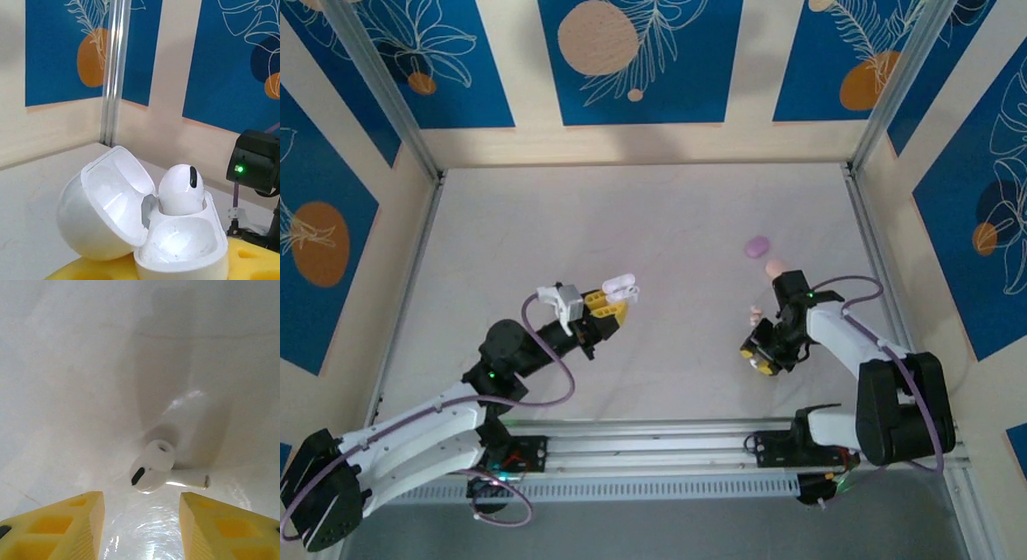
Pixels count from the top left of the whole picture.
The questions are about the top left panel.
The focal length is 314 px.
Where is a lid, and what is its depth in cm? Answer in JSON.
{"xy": [96, 204], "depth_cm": 6.4}
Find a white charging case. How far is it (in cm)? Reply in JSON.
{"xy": [182, 266], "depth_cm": 5.9}
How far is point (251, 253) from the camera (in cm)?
7.5
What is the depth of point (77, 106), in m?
0.85
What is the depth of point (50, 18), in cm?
69.9
